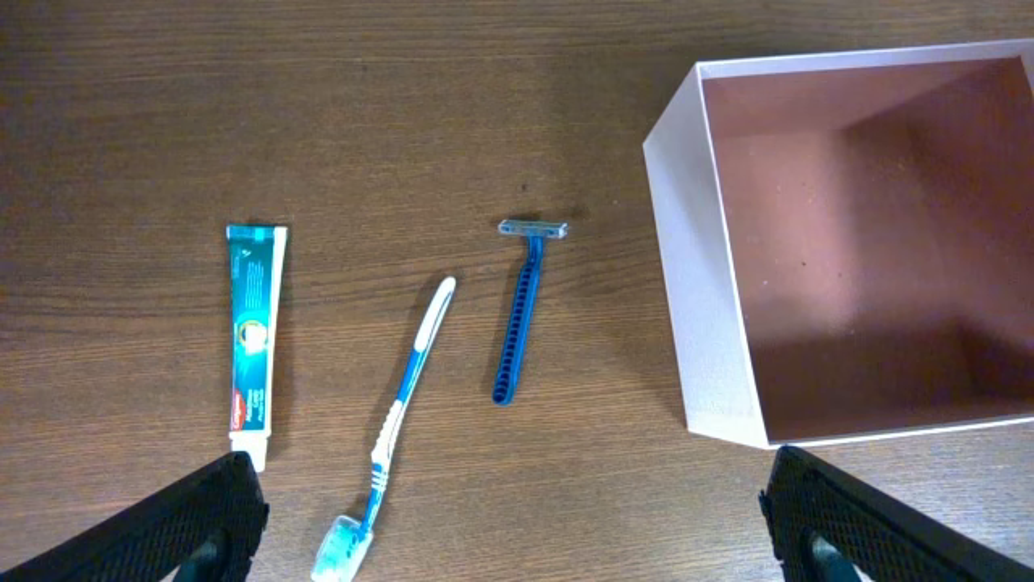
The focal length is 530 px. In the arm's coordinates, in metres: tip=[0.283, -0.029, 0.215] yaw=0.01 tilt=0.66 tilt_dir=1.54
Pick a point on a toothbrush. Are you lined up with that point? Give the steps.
Toothbrush: at (349, 535)
Going straight down, the gripper lands at: (502, 423)
Offset right in the picture ≈ -0.084 m
Offset up in the picture ≈ -0.062 m
Picture right, in the arm's axes = (cos(yaw), sin(yaw)) = (cos(0.01), sin(0.01)) = (1.000, 0.010)
Picture up, in the arm's axes = (-sin(yaw), cos(yaw)) = (-0.010, 1.000)
Move = offset right · picture right + offset up · picture up = -0.084 · (1.000, 0.010) + (-0.062) · (-0.010, 1.000) = (-0.083, -0.063) m
New position = tip + move = (0.283, -0.029) + (-0.083, -0.063) = (0.200, -0.092) m
Distance to move = √((-0.083)² + (-0.063)²) = 0.104 m
Lined up (within 0.02 m)? 0.104 ≥ 0.02, so no
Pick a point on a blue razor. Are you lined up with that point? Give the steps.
Blue razor: at (537, 231)
Going straight down, the gripper lands at: (502, 423)
Offset right in the picture ≈ 0.020 m
Offset up in the picture ≈ 0.117 m
Picture right, in the arm's axes = (cos(yaw), sin(yaw)) = (cos(0.01), sin(0.01)) = (1.000, 0.010)
Picture up, in the arm's axes = (-sin(yaw), cos(yaw)) = (-0.010, 1.000)
Move = offset right · picture right + offset up · picture up = 0.020 · (1.000, 0.010) + 0.117 · (-0.010, 1.000) = (0.019, 0.117) m
New position = tip + move = (0.283, -0.029) + (0.019, 0.117) = (0.302, 0.088) m
Distance to move = √(0.019² + 0.117²) = 0.119 m
Lined up (within 0.02 m)? 0.119 ≥ 0.02, so no
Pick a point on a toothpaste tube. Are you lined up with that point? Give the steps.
Toothpaste tube: at (256, 241)
Going straight down, the gripper lands at: (502, 423)
Offset right in the picture ≈ -0.152 m
Offset up in the picture ≈ 0.106 m
Picture right, in the arm's axes = (cos(yaw), sin(yaw)) = (cos(0.01), sin(0.01)) = (1.000, 0.010)
Picture up, in the arm's axes = (-sin(yaw), cos(yaw)) = (-0.010, 1.000)
Move = offset right · picture right + offset up · picture up = -0.152 · (1.000, 0.010) + 0.106 · (-0.010, 1.000) = (-0.153, 0.104) m
New position = tip + move = (0.283, -0.029) + (-0.153, 0.104) = (0.130, 0.075) m
Distance to move = √((-0.153)² + 0.104²) = 0.185 m
Lined up (within 0.02 m)? 0.185 ≥ 0.02, so no
